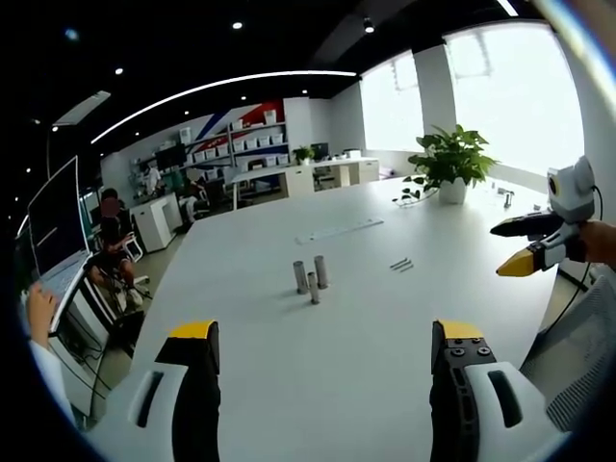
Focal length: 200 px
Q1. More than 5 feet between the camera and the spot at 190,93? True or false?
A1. true

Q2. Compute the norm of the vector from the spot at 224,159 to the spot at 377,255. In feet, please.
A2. My estimate is 16.7 feet.

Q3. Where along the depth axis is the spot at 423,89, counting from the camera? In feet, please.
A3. The camera is 6.9 feet from the spot at 423,89.

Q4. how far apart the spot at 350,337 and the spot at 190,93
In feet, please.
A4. My estimate is 17.2 feet.

